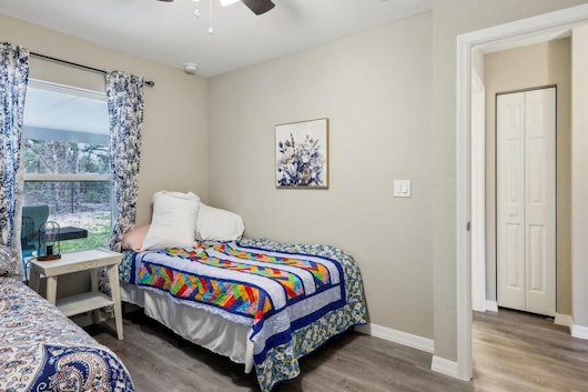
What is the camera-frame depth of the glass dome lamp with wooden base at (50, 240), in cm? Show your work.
Opposite edges: (49, 220), (49, 260)
Physical size across the view ~ 32.0 cm
Apparent size = 260 - 220 = 40 px
Focal length ~ 340 px
Depth = focal length * physical size / apparent size = 340 * 32.0 / 40 = 272.0 cm
